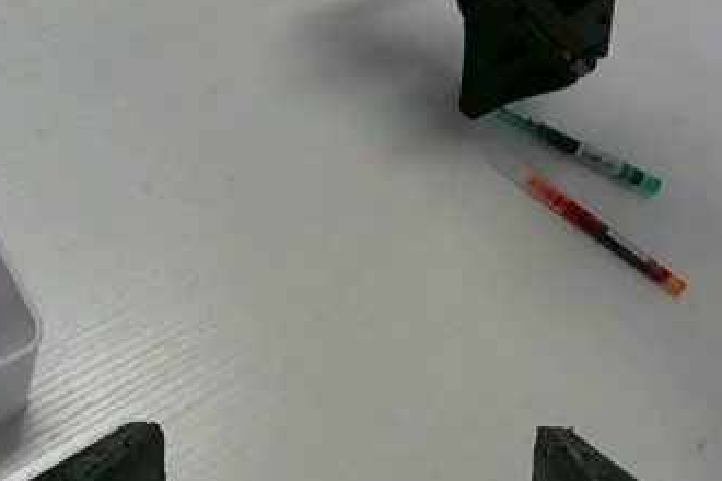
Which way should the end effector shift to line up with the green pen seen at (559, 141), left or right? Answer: right
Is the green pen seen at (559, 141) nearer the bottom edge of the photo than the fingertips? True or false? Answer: false
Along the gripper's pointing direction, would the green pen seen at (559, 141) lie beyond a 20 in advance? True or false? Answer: false
